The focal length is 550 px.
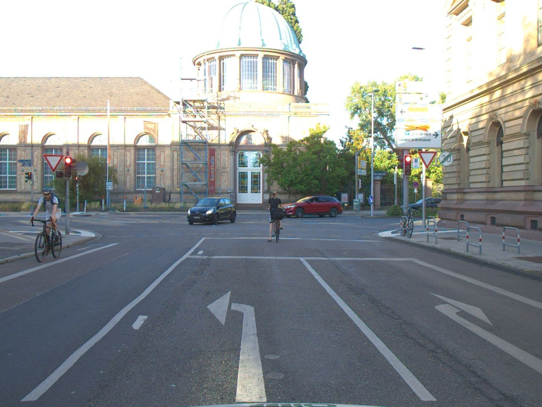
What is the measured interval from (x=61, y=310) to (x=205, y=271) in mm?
4197

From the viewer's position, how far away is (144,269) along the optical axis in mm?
11930

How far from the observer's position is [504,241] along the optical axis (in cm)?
1799

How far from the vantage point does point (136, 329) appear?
21.1ft

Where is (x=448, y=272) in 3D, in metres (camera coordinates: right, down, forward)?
(3.75, 1.40, 11.64)

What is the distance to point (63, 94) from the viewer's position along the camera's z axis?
201 feet

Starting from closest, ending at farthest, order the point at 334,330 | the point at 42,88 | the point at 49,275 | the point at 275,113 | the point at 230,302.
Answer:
1. the point at 334,330
2. the point at 230,302
3. the point at 49,275
4. the point at 275,113
5. the point at 42,88

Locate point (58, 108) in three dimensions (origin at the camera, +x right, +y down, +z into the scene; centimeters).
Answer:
(-2273, -965, 5815)

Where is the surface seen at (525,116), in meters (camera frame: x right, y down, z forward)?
(9.08, -2.95, 19.57)

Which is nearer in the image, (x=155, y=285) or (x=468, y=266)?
(x=155, y=285)

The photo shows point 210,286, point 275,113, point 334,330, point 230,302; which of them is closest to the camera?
point 334,330

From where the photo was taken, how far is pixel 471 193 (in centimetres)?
2424

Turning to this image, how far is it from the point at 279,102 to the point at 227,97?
224 inches

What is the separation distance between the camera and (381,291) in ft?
29.9

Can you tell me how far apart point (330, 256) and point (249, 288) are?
5.92m

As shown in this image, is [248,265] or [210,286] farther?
[248,265]

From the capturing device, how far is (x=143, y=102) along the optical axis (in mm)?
59231

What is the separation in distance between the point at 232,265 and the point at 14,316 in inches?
228

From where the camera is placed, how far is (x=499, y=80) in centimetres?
2105

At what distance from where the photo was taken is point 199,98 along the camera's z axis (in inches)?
2141

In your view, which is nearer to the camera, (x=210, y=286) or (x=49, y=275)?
(x=210, y=286)

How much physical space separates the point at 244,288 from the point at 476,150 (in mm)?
17660

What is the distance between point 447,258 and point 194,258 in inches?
264
